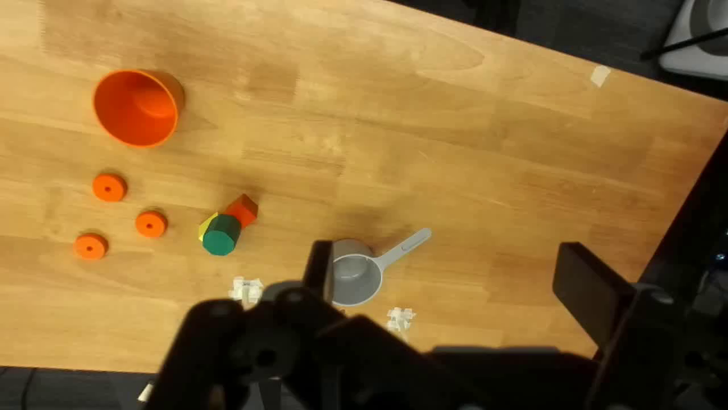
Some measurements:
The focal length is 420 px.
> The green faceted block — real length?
I'd put the green faceted block at 52 millimeters.
